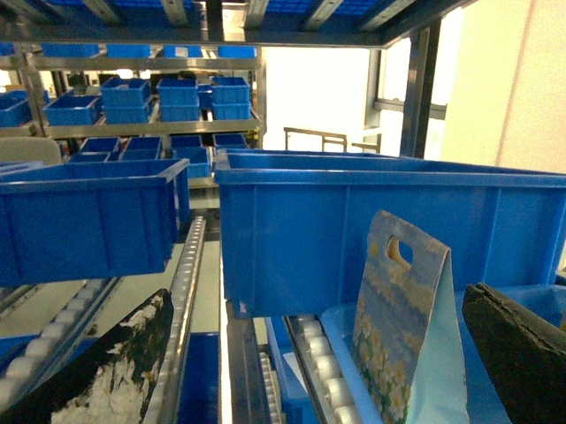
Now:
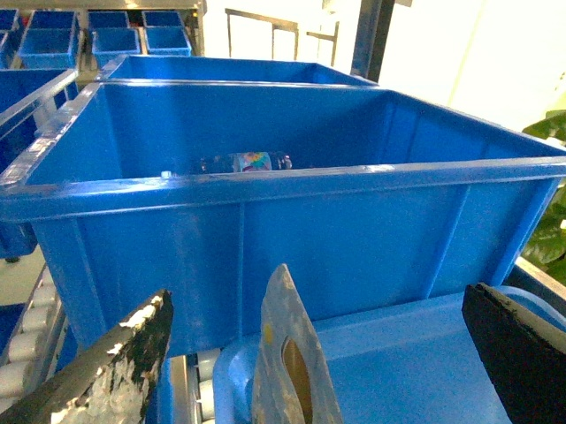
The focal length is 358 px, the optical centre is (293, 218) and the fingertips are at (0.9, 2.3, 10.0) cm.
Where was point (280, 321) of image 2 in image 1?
[383, 233]
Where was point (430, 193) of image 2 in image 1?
[472, 193]
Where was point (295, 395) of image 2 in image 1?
[398, 265]
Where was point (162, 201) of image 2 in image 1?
[303, 180]
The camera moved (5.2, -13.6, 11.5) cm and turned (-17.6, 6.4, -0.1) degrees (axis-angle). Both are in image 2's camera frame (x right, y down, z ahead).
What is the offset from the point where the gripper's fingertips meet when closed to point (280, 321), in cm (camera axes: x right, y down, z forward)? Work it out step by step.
Same point in image 1: (383, 233)
Lens distortion: small
Corrected for the turn = (383, 233) rotated by (17.6, -6.4, 0.1) degrees = (344, 122)
Parallax in y = 122 - 321 = -199 px
Pixels from centre = 122 - 218 = -96 px
Depth = (focal length * move down - pixels from centre * move ahead) / parallax = (358 * (-13.6) - (-96) * 11.5) / (-199) = (-4868.8 - (-1104)) / (-199) = -3764.8 / (-199) = 18.9 cm
Right of the camera = (x - centre x) * depth / focal length = (280 - 293) * 18.9 / 358 = -0.7 cm
Down from the camera = (y - centre y) * depth / focal length = (321 - 218) * 18.9 / 358 = 5.4 cm
From the fingertips = (right, down, depth) - fingertips = (-0.7, 5.4, 18.9) - (0.9, 2.3, 10.0) = (-1.6, 3.1, 8.9) cm
Between the fingers? no
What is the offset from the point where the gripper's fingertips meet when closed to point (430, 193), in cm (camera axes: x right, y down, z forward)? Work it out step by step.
Same point in image 1: (472, 193)
Lens distortion: small
Corrected for the turn = (472, 193) rotated by (17.6, -6.4, 0.1) degrees = (435, 81)
Parallax in y = 81 - 193 = -112 px
Pixels from centre = 81 - 218 = -137 px
Depth = (focal length * move down - pixels from centre * move ahead) / parallax = (358 * (-13.6) - (-137) * 11.5) / (-112) = (-4868.8 - (-1575.5)) / (-112) = -3293.3 / (-112) = 29.4 cm
Right of the camera = (x - centre x) * depth / focal length = (430 - 293) * 29.4 / 358 = 11.3 cm
Down from the camera = (y - centre y) * depth / focal length = (193 - 218) * 29.4 / 358 = -2.1 cm
From the fingertips = (right, down, depth) - fingertips = (11.3, -2.1, 29.4) - (0.9, 2.3, 10.0) = (10.4, -4.4, 19.4) cm
Between the fingers? no
